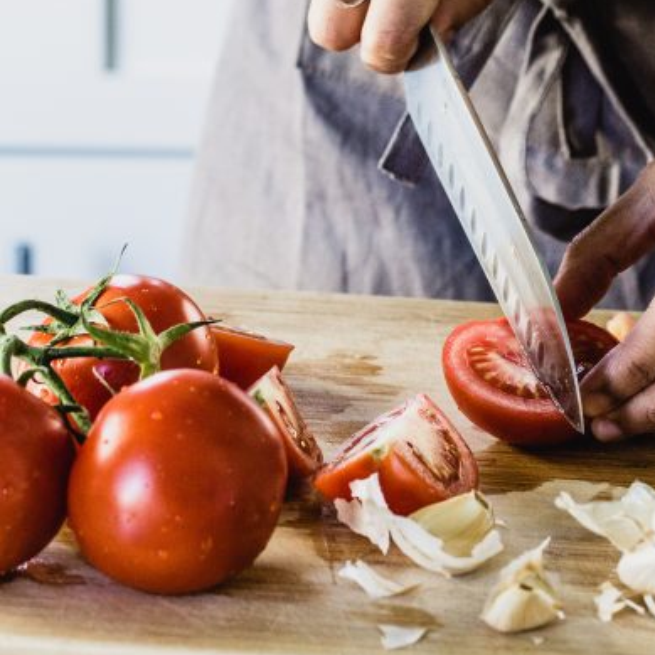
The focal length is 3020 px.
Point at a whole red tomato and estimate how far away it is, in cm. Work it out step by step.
Location: (177, 484)
Edge pixels: (111, 578), (241, 391)
Size in pixels = √((241 − 111)² + (578 − 391)²) = 228 px
Real size ≈ 7.5 cm
Depth = focal length × real size / size in pixels = 3020 × 7.5 / 228 = 99.3 cm
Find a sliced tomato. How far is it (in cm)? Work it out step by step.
Location: (512, 381)
Edge pixels: (445, 376), (586, 372)
Size in pixels = √((586 − 445)² + (376 − 372)²) = 141 px
Real size ≈ 5.3 cm
Depth = focal length × real size / size in pixels = 3020 × 5.3 / 141 = 113.5 cm
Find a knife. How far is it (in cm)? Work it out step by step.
Location: (492, 219)
Edge pixels: (421, 34), (583, 428)
Size in pixels = √((583 − 421)² + (428 − 34)²) = 426 px
Real size ≈ 15.5 cm
Depth = focal length × real size / size in pixels = 3020 × 15.5 / 426 = 109.9 cm
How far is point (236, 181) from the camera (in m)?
1.37
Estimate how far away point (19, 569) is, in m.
1.02
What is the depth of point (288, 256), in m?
1.33
